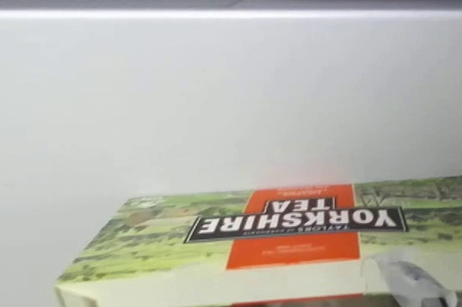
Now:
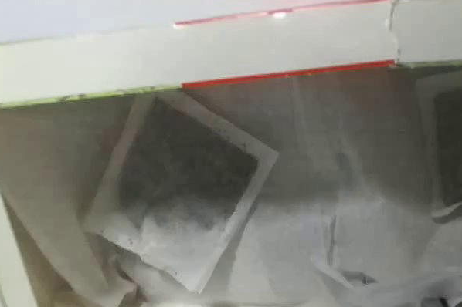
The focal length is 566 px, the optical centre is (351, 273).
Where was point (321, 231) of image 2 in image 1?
out of view
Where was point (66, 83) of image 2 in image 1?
[154, 301]
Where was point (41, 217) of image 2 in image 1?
out of view
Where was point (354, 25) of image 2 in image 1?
[338, 274]
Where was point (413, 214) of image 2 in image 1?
out of view
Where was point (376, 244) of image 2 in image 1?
out of view
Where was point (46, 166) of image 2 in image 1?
out of view
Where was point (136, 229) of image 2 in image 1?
out of view
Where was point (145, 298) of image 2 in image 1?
out of view
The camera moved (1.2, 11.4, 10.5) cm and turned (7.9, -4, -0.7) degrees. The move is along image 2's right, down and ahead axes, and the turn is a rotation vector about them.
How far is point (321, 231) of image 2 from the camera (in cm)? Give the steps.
Match in image 1: out of view, so can't triangulate
Estimated depth ≈ 24.5 cm
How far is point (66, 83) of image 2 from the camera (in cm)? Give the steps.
Match in image 1: (154, 301)
Lens distortion: small
Without the rotation = (154, 301) rotated by (-7.9, 4, 0.7) degrees = (194, 377)
Parallax in y = 377 - 83 = 294 px
Pixels from centre = 377 - 273 = 104 px
Depth = (focal length * move down - pixels from centre * move ahead) / parallax = (566 * 11.4 - 104 * 10.5) / 294 = (6452.4 - 1092) / 294 = 5360.4 / 294 = 18.2 cm
